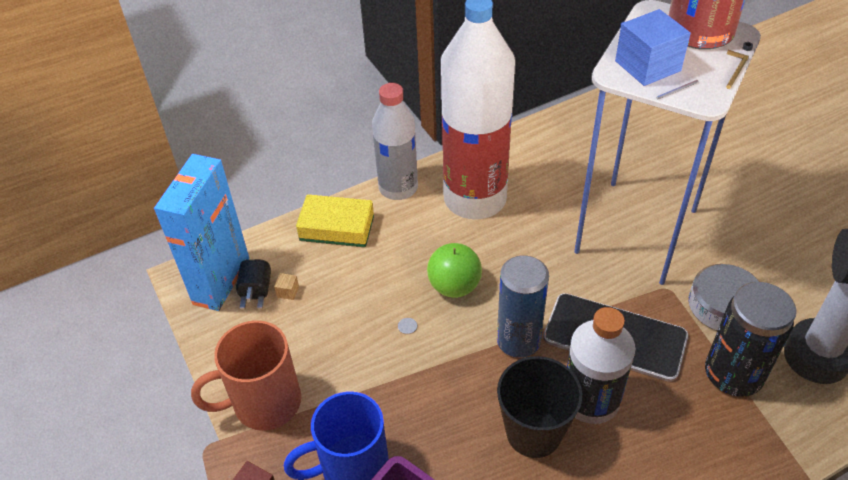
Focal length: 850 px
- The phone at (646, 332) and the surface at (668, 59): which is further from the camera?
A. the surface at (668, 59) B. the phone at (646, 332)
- B
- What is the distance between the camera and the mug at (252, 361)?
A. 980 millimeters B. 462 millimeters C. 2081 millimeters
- A
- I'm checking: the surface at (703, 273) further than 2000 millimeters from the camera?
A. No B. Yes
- A
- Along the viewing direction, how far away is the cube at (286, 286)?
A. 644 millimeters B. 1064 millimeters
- B
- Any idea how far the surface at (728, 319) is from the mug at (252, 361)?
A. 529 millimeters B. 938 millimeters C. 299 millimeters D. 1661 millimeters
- A
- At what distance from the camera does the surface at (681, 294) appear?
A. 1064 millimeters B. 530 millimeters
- A
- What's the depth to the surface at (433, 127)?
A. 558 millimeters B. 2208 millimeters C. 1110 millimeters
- B
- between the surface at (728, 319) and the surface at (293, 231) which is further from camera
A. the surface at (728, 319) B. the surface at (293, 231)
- B
